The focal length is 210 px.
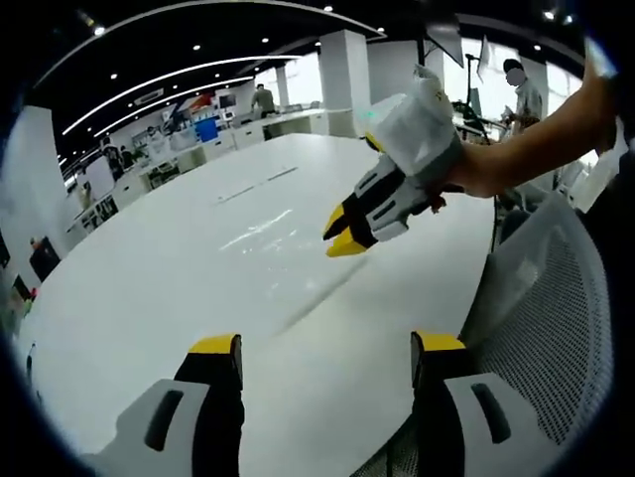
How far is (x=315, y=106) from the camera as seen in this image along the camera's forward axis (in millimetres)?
4099

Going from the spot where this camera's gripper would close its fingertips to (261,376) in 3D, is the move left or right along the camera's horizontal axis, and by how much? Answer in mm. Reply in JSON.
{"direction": "left", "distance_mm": 62}

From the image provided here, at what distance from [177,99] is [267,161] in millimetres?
6158

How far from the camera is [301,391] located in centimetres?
16.8

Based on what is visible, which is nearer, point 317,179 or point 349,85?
point 317,179

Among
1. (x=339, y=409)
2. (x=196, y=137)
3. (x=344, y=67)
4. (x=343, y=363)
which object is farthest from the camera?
(x=344, y=67)

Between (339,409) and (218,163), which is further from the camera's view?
(218,163)

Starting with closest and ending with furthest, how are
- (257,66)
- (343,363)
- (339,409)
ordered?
(339,409) → (343,363) → (257,66)

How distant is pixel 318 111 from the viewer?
3.079m

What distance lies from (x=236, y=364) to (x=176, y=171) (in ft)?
14.935

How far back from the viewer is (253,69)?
4.538 metres

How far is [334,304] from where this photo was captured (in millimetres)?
250

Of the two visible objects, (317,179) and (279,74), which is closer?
(317,179)

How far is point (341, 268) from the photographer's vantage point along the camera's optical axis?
0.296m

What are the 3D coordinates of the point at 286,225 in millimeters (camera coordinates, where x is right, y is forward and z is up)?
(-70, 395, 28)

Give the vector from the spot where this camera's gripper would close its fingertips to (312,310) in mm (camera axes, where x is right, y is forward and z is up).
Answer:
(-11, 121, -35)

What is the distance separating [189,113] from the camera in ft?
13.355

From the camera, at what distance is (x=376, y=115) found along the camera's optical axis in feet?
0.465

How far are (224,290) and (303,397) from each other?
0.187 metres

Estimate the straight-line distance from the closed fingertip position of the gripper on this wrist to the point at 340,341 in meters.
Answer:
0.106

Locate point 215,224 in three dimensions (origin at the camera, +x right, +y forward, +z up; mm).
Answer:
(-240, 427, 35)

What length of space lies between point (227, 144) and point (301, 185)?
2.078m

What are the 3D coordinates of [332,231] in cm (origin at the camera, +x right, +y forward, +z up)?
(1.1, 25.3, 1.0)

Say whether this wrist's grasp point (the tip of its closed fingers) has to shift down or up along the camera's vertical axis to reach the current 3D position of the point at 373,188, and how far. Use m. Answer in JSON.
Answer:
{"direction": "up", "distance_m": 0.106}

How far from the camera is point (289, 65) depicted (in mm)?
4221

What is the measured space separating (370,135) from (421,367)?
15.9cm

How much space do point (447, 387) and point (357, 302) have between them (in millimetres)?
198
